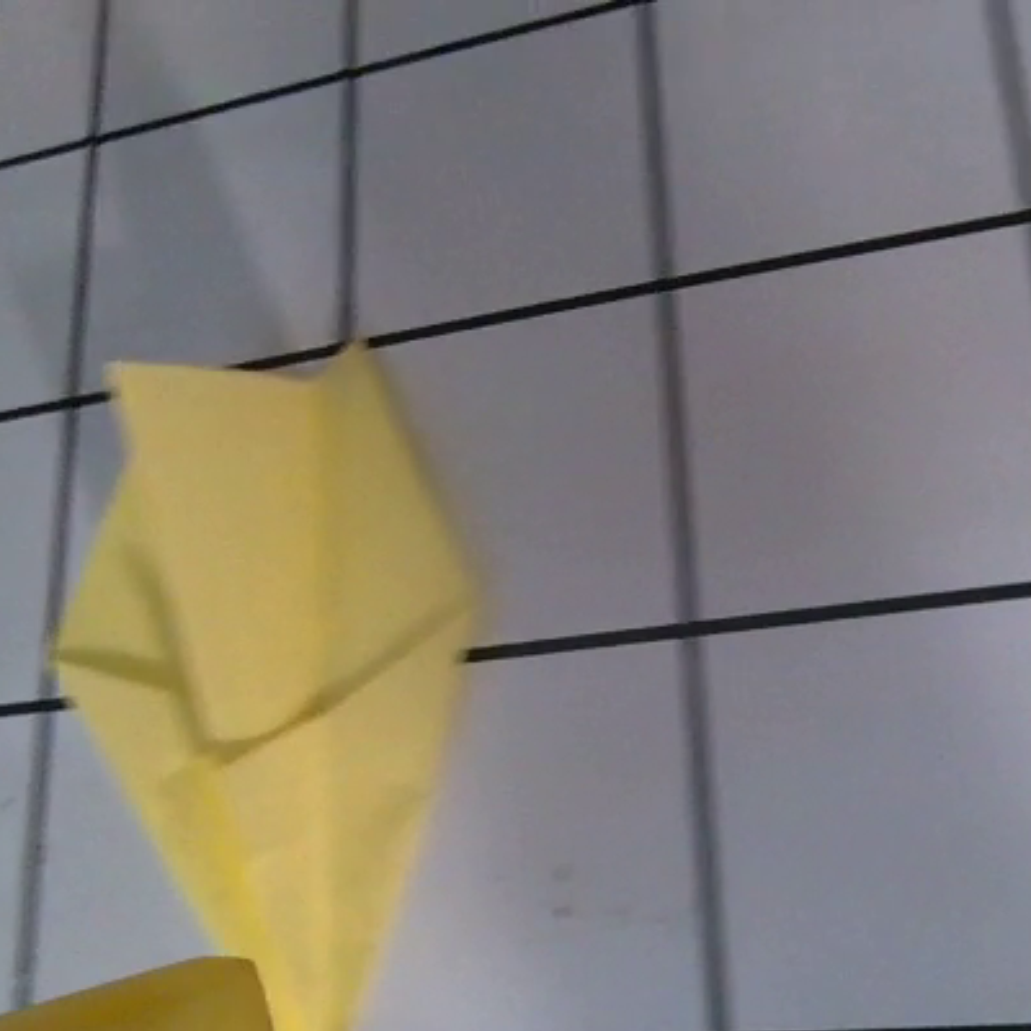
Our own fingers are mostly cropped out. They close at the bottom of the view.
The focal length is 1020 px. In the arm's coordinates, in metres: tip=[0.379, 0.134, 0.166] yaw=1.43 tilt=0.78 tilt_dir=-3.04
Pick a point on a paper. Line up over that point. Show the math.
Paper: at (264, 637)
Where the gripper would land: (832, 955)
Offset right in the image ≈ -0.142 m
Offset up in the image ≈ 0.083 m
Image right, in the arm's axes = (cos(yaw), sin(yaw)) = (cos(1.43), sin(1.43)) = (0.140, 0.990)
Image up, in the arm's axes = (-sin(yaw), cos(yaw)) = (-0.990, 0.140)
Move = offset right × image right + offset up × image up = -0.142 × (0.140, 0.990) + 0.083 × (-0.990, 0.140) = (-0.102, -0.129) m
Goal = tip + move = (0.379, 0.134) + (-0.102, -0.129) = (0.277, 0.005) m
Length of the move = √((-0.102)² + (-0.129)²) = 0.164 m
Already lined up (within 0.02 m)? 0.164 ≥ 0.02, so no
